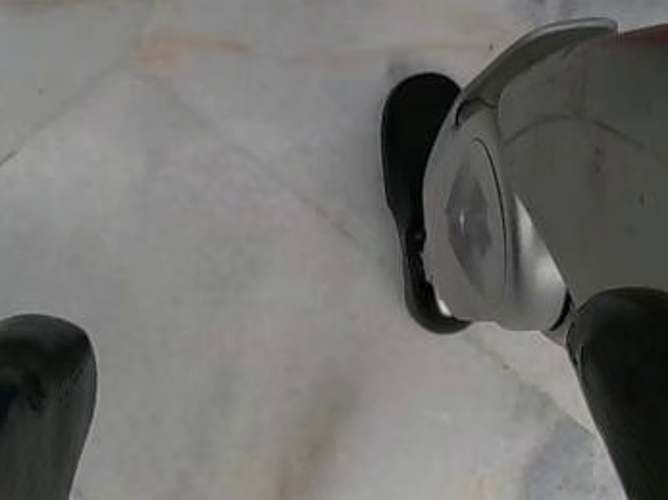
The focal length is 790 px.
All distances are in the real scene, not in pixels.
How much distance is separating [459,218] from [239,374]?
13.53 inches

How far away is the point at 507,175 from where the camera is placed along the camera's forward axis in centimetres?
23.9

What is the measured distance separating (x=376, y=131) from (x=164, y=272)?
192mm

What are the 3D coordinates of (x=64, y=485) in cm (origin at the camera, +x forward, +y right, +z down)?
(9.0, -3.2, 2.8)

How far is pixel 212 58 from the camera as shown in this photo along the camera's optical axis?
22.64 inches

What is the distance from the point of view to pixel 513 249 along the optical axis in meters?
0.258

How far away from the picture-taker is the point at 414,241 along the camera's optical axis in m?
0.580

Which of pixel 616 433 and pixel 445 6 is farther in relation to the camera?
pixel 445 6

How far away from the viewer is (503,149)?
0.778 ft

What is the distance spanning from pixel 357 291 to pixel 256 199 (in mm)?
104

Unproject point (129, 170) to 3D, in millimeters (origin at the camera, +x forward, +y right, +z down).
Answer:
(583, -153, -60)

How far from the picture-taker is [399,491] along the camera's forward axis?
0.619 metres

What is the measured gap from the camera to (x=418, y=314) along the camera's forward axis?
0.597 m

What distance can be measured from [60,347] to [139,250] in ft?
1.695

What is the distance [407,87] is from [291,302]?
0.182 meters

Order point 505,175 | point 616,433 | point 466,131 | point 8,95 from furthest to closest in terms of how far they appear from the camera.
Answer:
point 8,95 > point 466,131 > point 505,175 > point 616,433

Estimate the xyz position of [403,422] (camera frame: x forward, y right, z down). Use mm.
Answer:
(613, 55, 136)

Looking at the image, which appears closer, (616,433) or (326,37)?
(616,433)

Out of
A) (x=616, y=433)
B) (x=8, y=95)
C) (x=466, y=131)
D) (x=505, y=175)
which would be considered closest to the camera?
(x=616, y=433)

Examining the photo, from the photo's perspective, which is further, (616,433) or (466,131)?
(466,131)

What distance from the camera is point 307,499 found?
61.7 centimetres

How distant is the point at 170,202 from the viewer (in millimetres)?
587

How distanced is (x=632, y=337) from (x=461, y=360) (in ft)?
1.732
